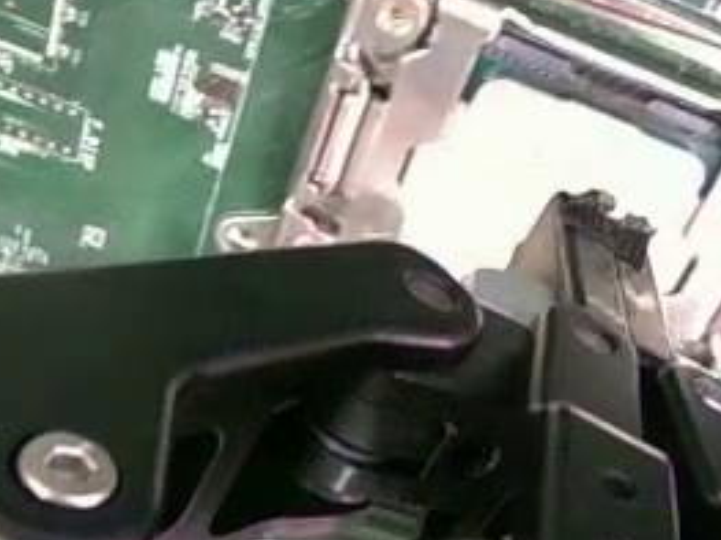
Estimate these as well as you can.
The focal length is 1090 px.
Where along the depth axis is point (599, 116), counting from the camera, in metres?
approx. 0.167 metres
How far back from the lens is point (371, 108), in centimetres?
approx. 17.4 centimetres
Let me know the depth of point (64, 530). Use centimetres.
approx. 7.2 centimetres
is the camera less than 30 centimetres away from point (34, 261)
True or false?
true
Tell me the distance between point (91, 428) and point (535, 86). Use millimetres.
approx. 106 millimetres
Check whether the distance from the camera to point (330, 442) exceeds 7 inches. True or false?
false
